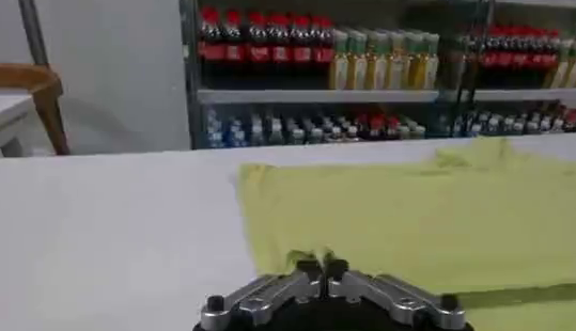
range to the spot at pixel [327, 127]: 136.5 cm
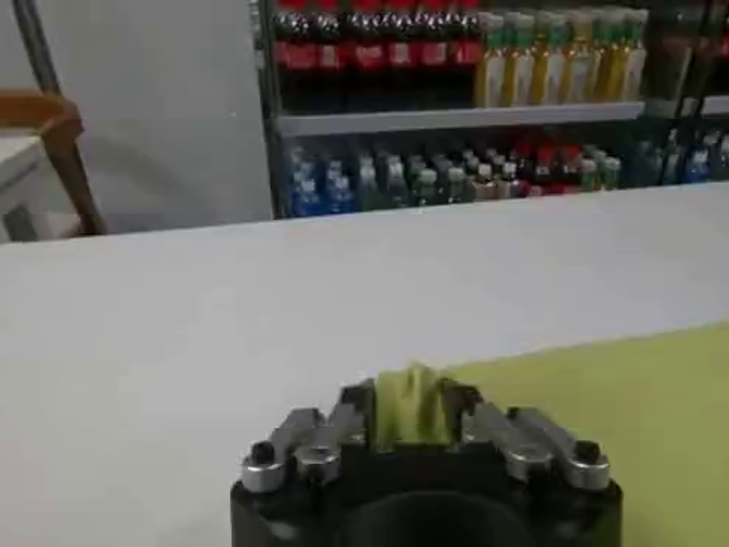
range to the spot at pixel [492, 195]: 123.2 cm
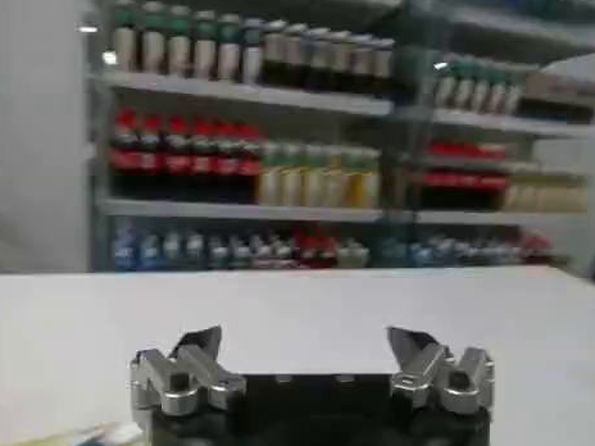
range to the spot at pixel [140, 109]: 145.2 cm
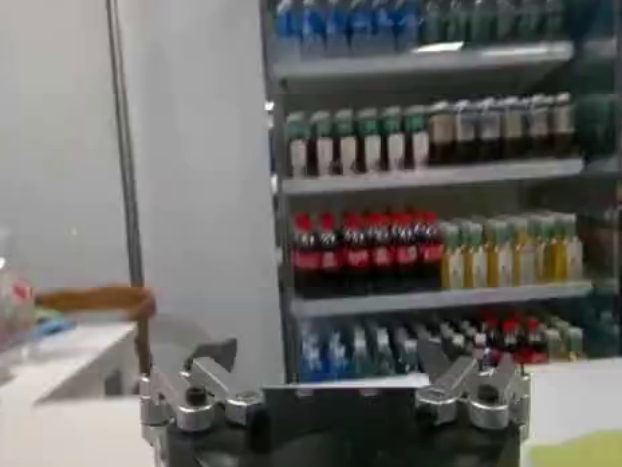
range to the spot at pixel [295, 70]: 128.4 cm
